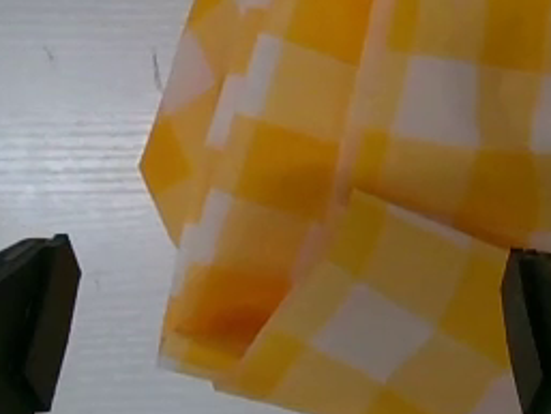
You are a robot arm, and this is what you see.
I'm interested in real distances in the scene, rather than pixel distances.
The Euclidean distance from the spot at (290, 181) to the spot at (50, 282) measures 12 cm.
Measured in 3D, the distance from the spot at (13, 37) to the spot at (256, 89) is 15 cm.
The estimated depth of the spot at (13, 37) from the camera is 36 cm.
